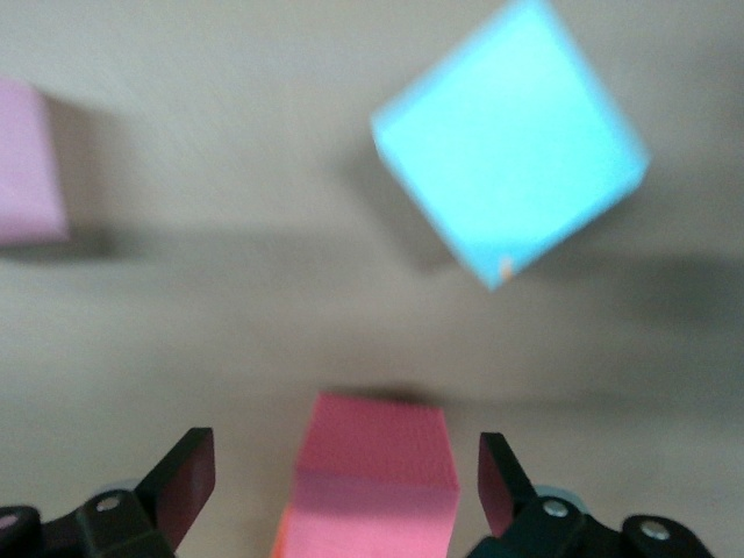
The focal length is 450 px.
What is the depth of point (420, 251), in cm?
19.9
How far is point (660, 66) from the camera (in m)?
0.18
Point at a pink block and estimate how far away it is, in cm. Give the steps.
Position in the image: (31, 208)
Edge pixels: (34, 90), (34, 242)
Apparent size = 242 - 90 = 152 px
True size: about 6.3 cm
Depth = focal length * true size / apparent size = 450 * 6.3 / 152 = 18.7 cm
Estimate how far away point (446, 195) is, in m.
0.14
